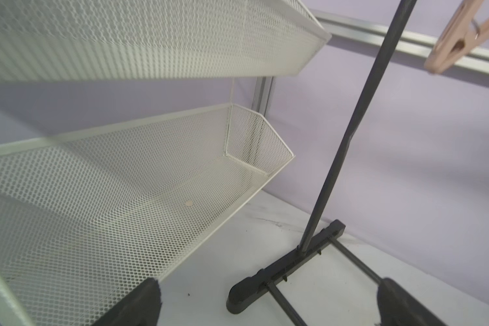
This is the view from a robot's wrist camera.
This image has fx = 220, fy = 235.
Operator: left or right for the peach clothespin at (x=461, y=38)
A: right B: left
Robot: A
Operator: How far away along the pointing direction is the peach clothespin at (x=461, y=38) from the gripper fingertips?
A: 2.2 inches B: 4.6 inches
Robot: B
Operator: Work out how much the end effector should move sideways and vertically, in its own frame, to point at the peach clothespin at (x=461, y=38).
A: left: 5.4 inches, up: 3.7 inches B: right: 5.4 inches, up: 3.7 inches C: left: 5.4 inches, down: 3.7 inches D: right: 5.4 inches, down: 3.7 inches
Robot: B
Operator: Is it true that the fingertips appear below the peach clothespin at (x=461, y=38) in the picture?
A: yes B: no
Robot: A
